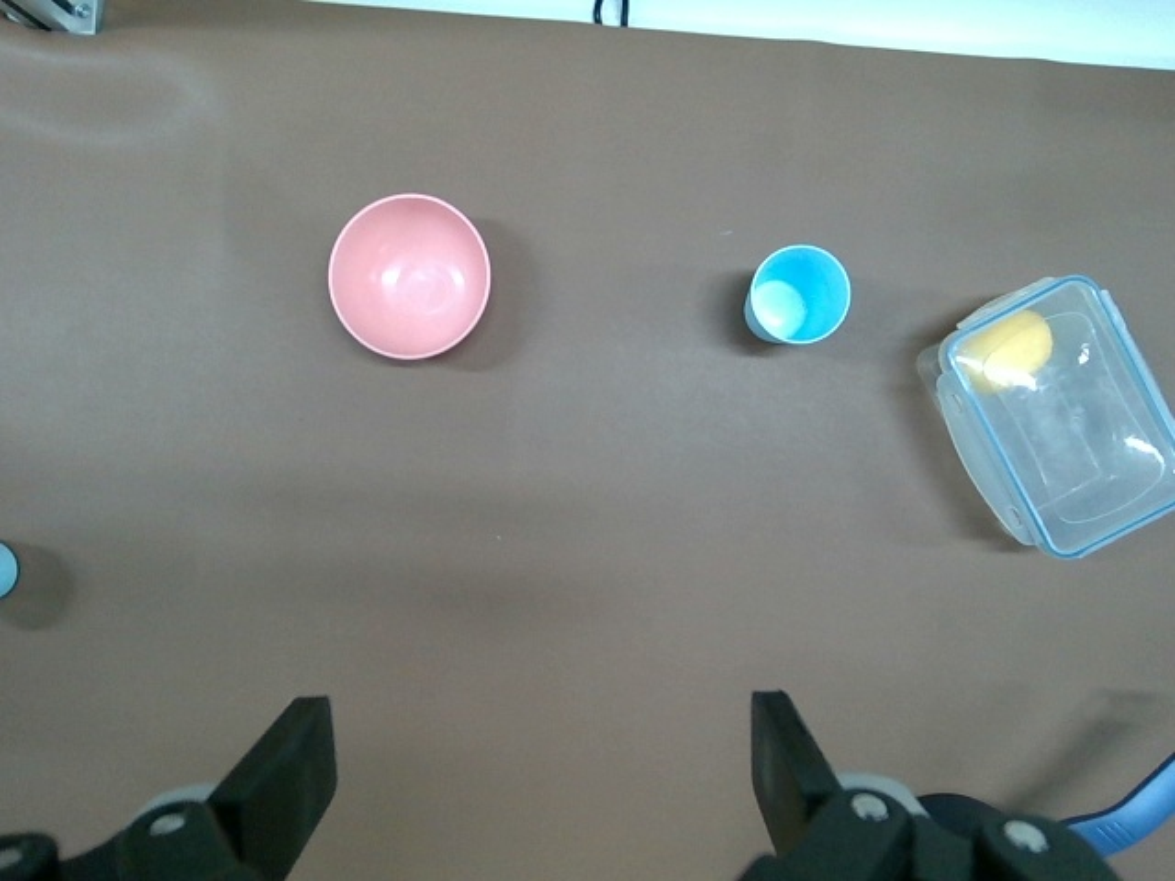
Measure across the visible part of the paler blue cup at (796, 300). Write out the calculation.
Real size ≈ 8.3 cm
Endpoints: (796, 245), (796, 344)
Apparent size = 344 - 245 = 99 px
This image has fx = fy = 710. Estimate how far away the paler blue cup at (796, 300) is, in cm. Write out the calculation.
Distance from the camera = focal length × real size / apparent size = 710 × 8.3 / 99 = 59.5 cm
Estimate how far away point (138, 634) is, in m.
0.644
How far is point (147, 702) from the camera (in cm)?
64.6
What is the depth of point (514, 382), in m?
0.628
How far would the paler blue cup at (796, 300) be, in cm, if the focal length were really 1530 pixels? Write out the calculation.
Distance from the camera = focal length × real size / apparent size = 1530 × 8.3 / 99 = 128.3 cm
